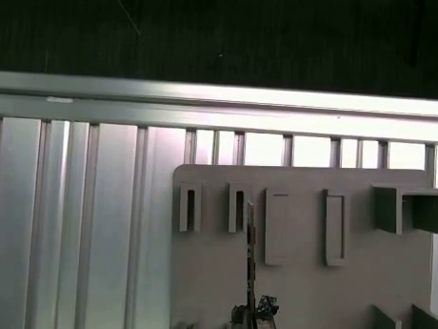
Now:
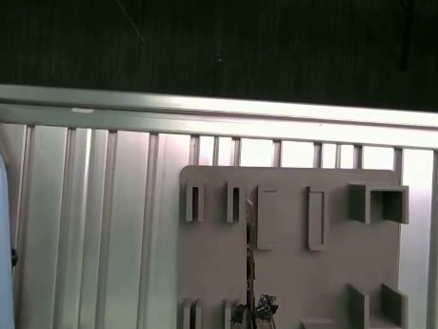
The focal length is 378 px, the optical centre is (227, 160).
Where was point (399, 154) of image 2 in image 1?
[431, 152]
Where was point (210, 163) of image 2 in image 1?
[209, 162]
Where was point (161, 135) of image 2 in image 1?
[151, 129]
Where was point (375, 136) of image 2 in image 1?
[404, 130]
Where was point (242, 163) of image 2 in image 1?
[246, 162]
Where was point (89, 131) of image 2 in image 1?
[66, 124]
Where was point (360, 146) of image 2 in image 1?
[385, 142]
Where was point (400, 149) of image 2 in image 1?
[432, 145]
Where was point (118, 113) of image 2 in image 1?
[101, 103]
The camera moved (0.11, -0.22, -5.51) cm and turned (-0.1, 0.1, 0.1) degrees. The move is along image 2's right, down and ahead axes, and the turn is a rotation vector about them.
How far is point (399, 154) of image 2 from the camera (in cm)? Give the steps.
Same point in image 1: (431, 152)
Lens distortion: small
Corrected for the turn = (431, 152) rotated by (0.1, -0.1, -0.1) degrees = (430, 151)
Parallax in x = 430 - 399 = 31 px
Pixels from centre = 430 - 227 = 203 px
Depth = (focal length * move right - pixels from centre * move ahead) / parallax = (378 * 0.11 - 203 * (-5.51)) / 31 = (41.58 - (-1118.53)) / 31 = 1160.11 / 31 = 37.4 cm
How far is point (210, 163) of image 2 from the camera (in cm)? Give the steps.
Same point in image 1: (209, 162)
Lens distortion: small
Corrected for the turn = (209, 162) rotated by (0.1, -0.1, -0.1) degrees = (208, 161)
Parallax in x = 208 - 210 = -2 px, too small to triangulate
Depth by eye ~ 36.1 cm
